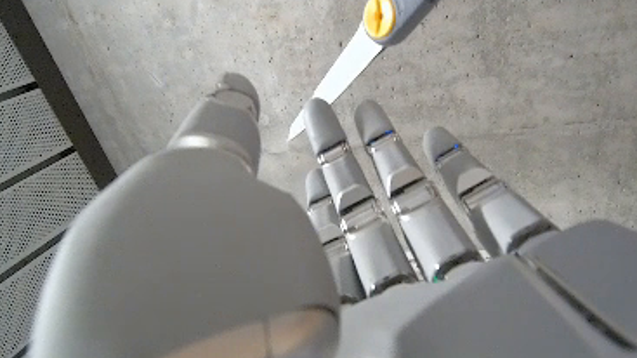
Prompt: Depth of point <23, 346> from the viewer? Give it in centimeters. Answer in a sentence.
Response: The camera is separated from point <23, 346> by 113.1 centimeters.

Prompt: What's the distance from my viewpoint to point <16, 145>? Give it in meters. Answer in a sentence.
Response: From the viewpoint of this photo, point <16, 145> is 1.166 meters away.

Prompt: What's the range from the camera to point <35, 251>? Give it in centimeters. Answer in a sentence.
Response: Measured from the camera, point <35, 251> is 118.0 centimeters away.

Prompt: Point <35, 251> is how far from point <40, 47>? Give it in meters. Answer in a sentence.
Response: The distance from point <40, 47> to point <35, 251> is 0.559 meters.

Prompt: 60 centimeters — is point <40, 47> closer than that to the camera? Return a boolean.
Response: False

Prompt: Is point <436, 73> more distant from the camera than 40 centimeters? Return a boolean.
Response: True

